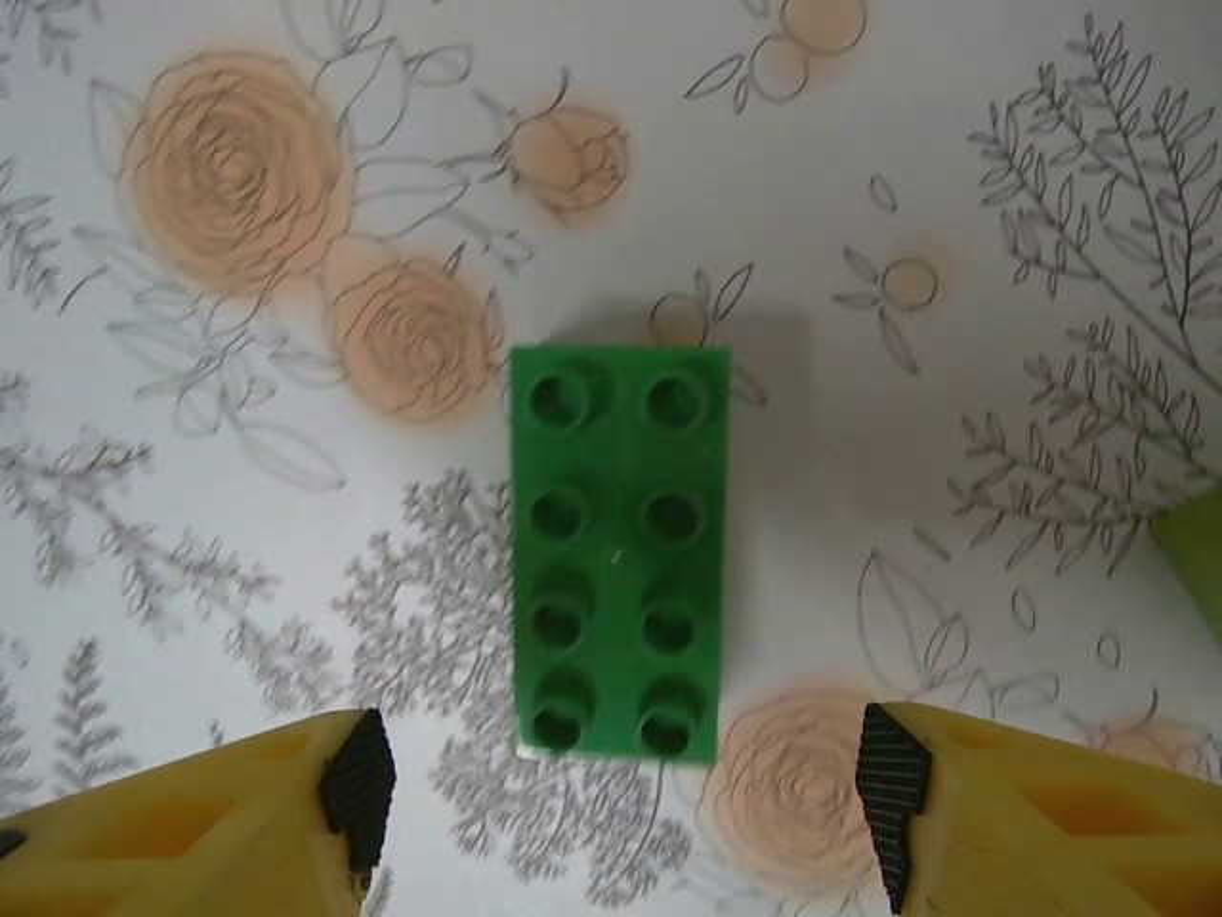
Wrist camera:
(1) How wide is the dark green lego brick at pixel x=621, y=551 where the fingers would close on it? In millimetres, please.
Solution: about 30 millimetres
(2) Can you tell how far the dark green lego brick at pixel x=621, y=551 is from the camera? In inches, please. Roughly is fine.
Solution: about 4 inches
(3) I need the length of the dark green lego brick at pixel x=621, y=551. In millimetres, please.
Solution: about 62 millimetres
